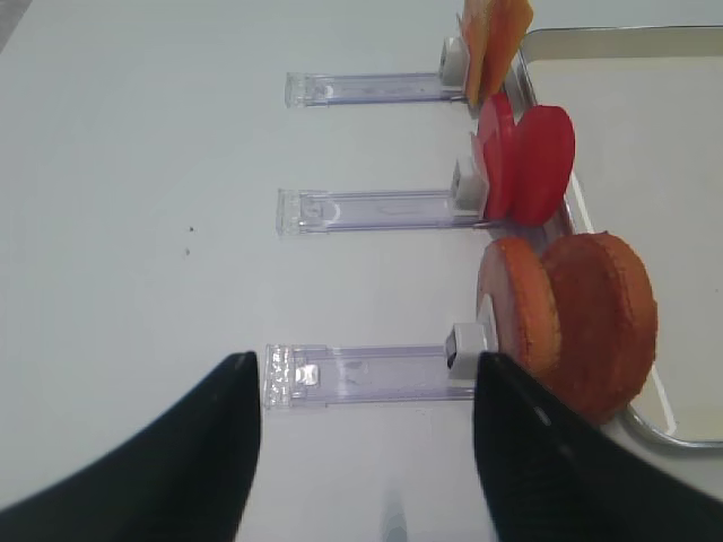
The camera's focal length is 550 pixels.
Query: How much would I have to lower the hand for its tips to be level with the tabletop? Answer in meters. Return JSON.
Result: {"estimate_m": 0.198}
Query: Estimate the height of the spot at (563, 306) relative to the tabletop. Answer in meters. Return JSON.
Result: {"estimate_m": 0.053}
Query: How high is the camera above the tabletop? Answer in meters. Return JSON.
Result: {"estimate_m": 0.312}
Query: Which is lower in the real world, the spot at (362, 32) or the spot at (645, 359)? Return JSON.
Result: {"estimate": "spot at (362, 32)"}
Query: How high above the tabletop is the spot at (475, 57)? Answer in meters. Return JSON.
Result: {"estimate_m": 0.045}
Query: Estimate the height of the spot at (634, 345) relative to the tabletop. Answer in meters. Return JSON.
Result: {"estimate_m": 0.082}
